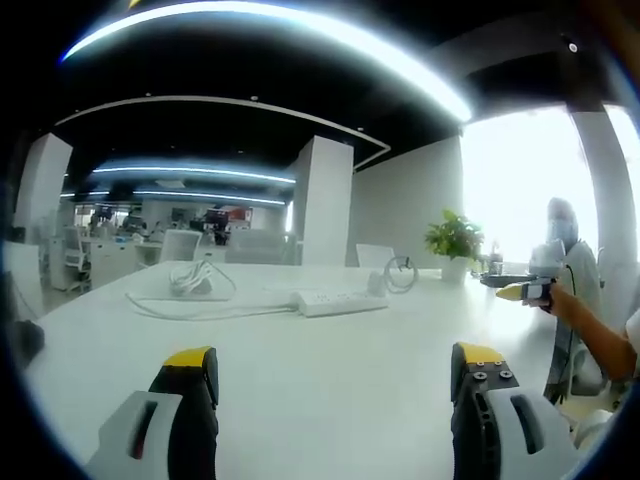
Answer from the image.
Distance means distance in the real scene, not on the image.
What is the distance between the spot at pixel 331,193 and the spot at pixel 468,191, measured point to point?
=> about 185cm
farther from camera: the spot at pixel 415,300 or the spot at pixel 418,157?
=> the spot at pixel 418,157
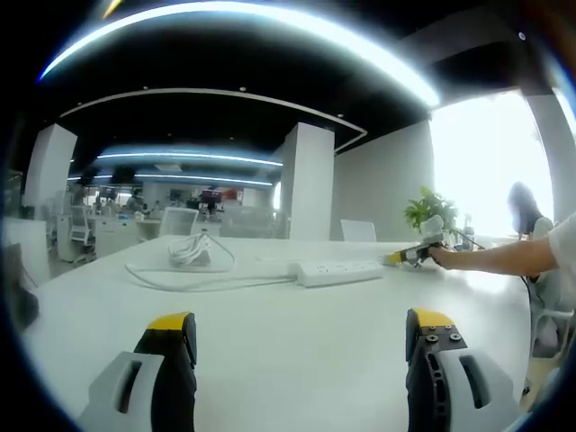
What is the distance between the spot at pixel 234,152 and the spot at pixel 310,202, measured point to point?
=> about 232cm
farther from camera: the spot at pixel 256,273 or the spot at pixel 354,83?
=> the spot at pixel 354,83
